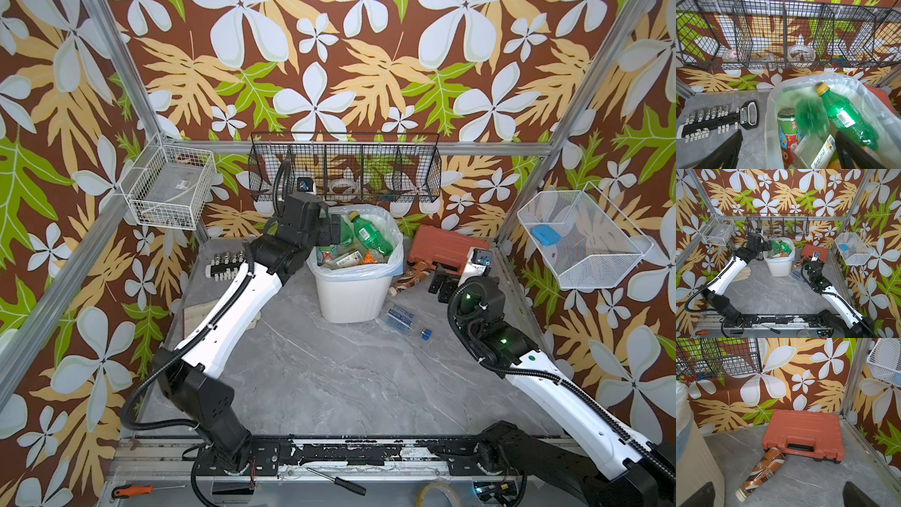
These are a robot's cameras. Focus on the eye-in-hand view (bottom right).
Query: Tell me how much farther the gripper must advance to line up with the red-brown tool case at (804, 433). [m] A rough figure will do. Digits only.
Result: 0.31
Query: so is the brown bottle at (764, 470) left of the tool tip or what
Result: Yes
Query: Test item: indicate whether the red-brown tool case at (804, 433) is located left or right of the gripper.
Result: right
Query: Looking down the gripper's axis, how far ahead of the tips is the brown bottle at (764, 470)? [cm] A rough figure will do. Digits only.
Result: 20
